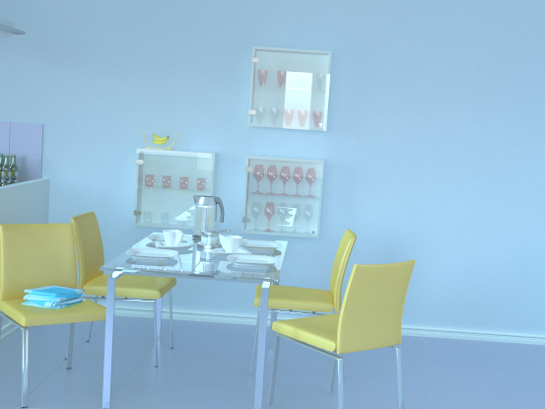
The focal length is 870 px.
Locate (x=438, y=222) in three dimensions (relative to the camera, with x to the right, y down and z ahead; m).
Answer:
(0.99, 0.11, 5.17)

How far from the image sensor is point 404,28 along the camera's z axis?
5.08 meters

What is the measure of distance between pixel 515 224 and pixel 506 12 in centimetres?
124

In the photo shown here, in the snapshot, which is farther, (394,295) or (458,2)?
(458,2)

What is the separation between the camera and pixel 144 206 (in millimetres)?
5091

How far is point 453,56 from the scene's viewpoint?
5.07 metres

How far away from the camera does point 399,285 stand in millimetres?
3558

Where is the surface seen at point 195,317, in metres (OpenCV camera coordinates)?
(-0.46, 0.69, 5.28)

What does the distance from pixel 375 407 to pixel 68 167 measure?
8.07 feet

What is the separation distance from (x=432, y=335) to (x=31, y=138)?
105 inches

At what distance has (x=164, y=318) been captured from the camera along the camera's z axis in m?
5.29

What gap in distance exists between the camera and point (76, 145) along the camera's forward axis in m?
5.24

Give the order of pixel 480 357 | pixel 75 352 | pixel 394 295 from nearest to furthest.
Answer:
pixel 394 295, pixel 75 352, pixel 480 357

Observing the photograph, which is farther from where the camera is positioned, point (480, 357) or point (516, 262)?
point (516, 262)

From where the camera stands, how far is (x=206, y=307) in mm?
5288

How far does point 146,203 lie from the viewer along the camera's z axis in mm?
5089

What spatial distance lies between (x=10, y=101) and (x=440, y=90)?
2.53m

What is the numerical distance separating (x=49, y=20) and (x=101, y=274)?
1.61 m

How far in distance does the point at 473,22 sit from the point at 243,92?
4.57 ft

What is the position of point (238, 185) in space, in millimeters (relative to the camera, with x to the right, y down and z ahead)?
(-204, -111, 5210)

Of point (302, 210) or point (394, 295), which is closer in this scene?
point (394, 295)

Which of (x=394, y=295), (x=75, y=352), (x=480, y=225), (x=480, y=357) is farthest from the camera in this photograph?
(x=480, y=225)

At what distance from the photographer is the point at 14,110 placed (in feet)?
17.2
